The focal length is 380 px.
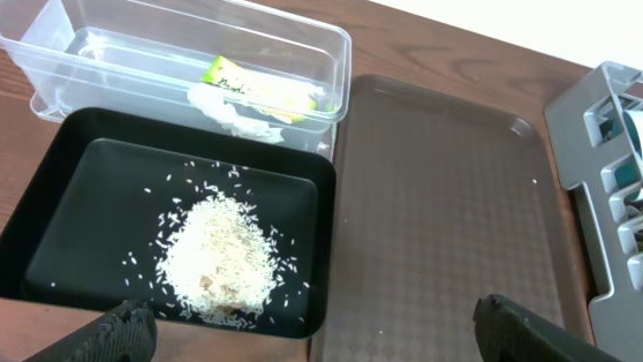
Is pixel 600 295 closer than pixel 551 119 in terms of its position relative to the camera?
Yes

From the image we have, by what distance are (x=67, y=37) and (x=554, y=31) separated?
0.724m

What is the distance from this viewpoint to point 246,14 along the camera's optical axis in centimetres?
40.4

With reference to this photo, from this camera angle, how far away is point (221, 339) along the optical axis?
0.329m

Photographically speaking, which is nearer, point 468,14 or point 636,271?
point 636,271

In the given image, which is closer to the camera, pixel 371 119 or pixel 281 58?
pixel 281 58

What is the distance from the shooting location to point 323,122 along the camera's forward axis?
1.181 feet

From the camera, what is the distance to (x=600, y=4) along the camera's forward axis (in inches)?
23.38

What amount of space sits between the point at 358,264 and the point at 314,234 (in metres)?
0.056

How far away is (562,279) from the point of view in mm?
446

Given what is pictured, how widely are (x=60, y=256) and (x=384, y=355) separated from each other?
311 millimetres

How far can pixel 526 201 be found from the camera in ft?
1.617

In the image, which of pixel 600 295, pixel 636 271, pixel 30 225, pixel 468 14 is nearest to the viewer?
pixel 30 225

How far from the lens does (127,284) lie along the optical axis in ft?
1.077

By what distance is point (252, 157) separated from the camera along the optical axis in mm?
406

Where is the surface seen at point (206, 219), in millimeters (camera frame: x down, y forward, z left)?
(39, 372, 115)

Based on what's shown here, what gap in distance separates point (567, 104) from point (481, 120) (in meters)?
0.131

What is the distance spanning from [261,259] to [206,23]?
0.268m

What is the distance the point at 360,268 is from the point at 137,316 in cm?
32.3

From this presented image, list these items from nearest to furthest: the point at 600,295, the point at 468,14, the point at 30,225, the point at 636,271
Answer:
the point at 30,225 → the point at 636,271 → the point at 600,295 → the point at 468,14

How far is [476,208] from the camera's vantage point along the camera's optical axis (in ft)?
1.531

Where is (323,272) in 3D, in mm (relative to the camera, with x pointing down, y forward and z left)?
(88, 358, -1)

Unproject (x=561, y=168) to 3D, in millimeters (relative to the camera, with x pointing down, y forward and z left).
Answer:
(-17, 531, -338)
